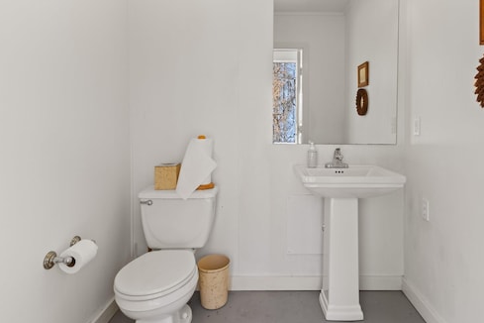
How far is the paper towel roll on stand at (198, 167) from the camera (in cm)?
192.3
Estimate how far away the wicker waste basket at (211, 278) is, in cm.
190.7
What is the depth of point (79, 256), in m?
1.32
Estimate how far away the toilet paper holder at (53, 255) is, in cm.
131.5
